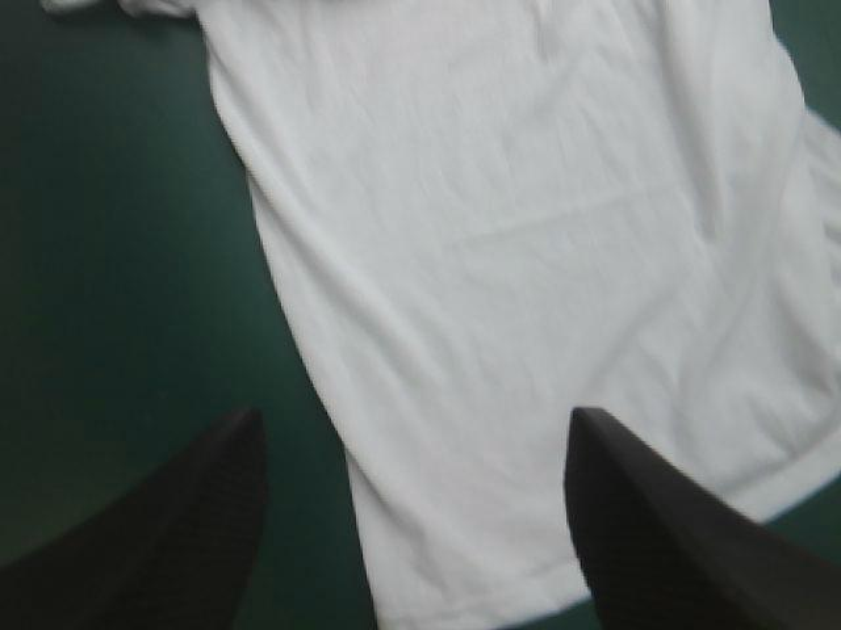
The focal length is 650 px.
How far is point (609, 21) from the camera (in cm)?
40.1
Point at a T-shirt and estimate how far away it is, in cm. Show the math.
Location: (524, 261)
Edge pixels: (291, 326), (810, 111)
Size in pixels = √((810 - 291)² + (326 - 111)²) = 562 px
Real size ≈ 33.8 cm
Depth = focal length × real size / size in pixels = 650 × 33.8 / 562 = 39.1 cm
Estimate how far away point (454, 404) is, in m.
0.341
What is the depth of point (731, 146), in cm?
39.3
